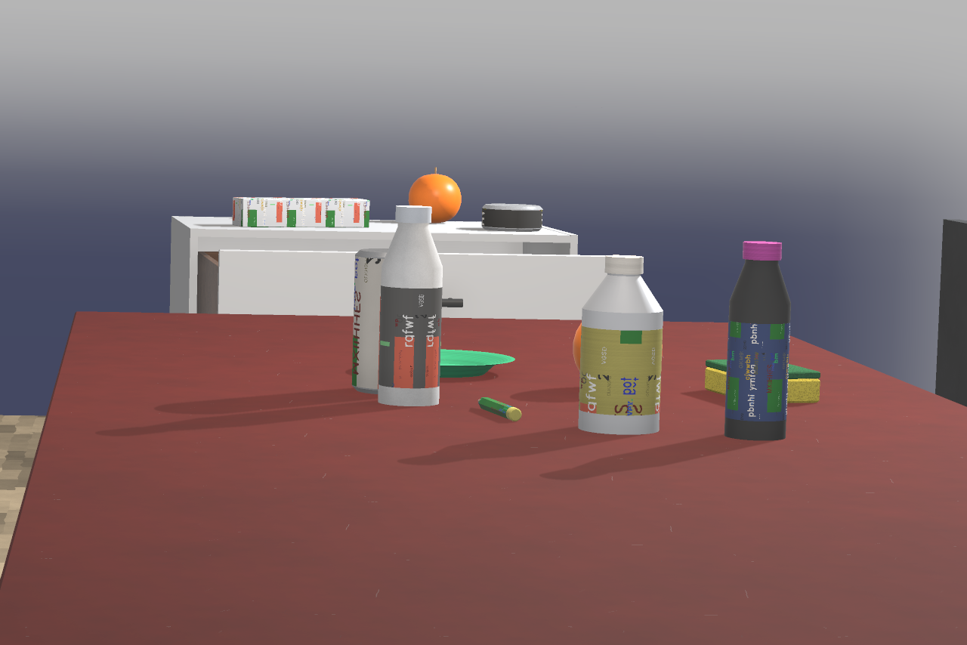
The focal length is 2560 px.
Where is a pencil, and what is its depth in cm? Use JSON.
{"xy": [500, 408], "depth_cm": 206.5}
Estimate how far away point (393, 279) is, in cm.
211.5
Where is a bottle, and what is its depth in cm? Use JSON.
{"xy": [758, 347], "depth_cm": 196.8}
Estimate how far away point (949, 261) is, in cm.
298.5
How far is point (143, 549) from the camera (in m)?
1.45
